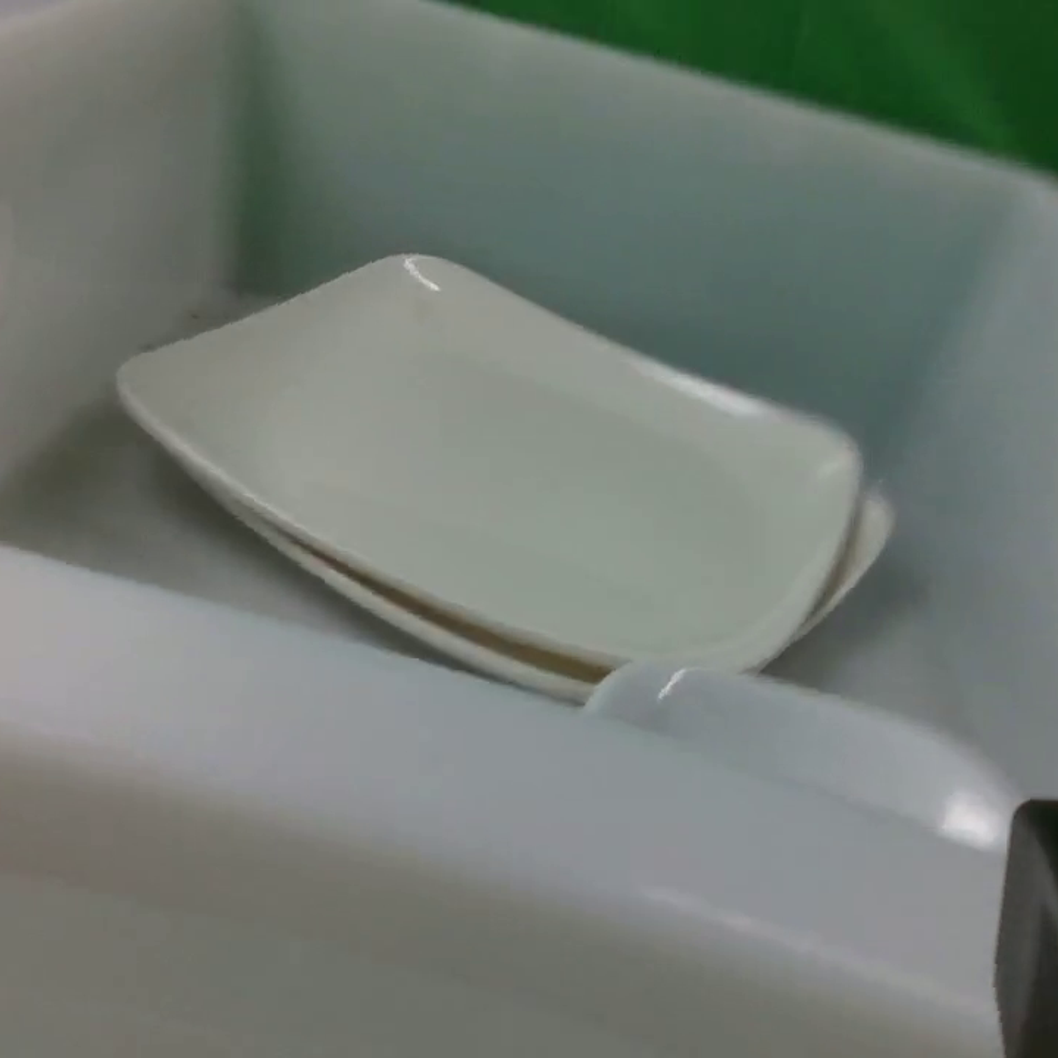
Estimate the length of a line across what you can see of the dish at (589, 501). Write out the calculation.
Real size: about 24.6 cm
Edges: (206, 333), (817, 597)
Size in pixels = sqrt((817 - 206)^2 + (597 - 333)^2) = 666 px
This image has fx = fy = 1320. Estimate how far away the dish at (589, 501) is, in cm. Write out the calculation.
Distance from the camera = focal length * real size / size in pixels = 1320 * 24.6 / 666 = 48.8 cm
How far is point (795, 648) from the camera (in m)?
0.490
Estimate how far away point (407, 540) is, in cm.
43.0
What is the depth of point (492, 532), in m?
0.455
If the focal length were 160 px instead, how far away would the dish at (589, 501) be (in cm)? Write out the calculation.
Distance from the camera = focal length * real size / size in pixels = 160 * 24.6 / 666 = 5.9 cm
